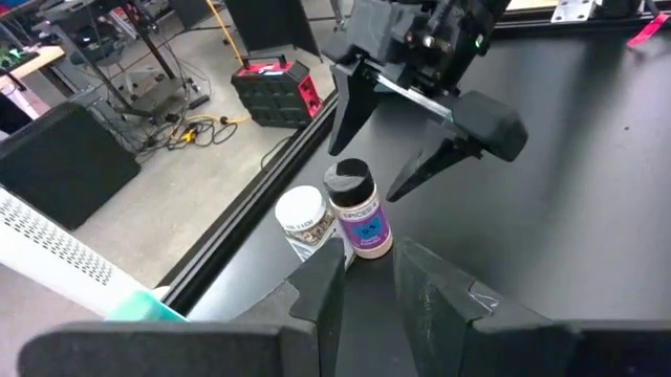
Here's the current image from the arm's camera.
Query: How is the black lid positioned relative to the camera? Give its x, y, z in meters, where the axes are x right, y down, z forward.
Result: (0.009, -0.012, 0.303)
